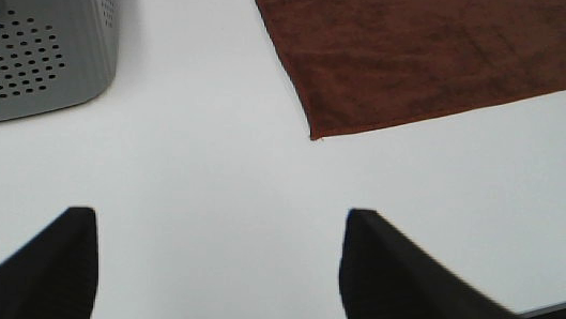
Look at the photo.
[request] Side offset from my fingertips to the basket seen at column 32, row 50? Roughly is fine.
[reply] Left: 0.14 metres.
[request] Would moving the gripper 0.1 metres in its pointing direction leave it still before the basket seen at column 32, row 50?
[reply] Yes.
